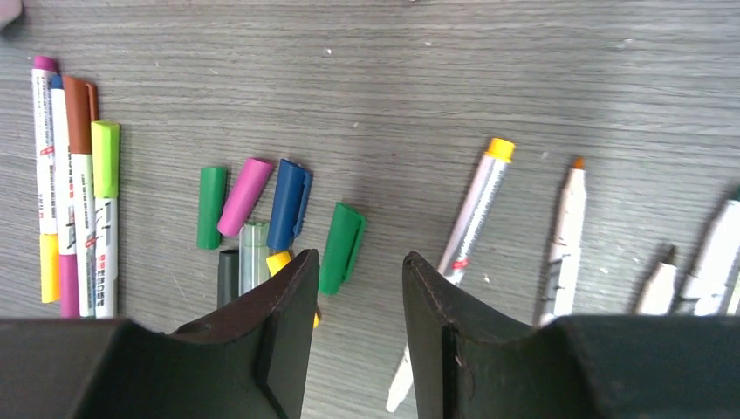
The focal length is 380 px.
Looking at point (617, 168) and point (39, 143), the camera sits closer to point (617, 168).
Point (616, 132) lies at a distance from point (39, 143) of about 287 millimeters.
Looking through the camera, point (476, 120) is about 155 millimeters away.
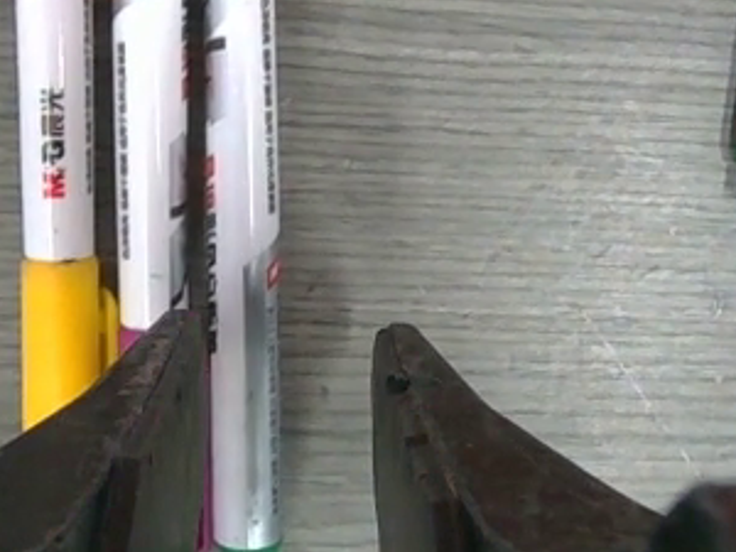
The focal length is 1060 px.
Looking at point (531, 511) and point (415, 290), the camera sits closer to point (531, 511).
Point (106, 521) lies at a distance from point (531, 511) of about 32 millimeters.
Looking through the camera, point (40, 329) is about 149 millimeters away.
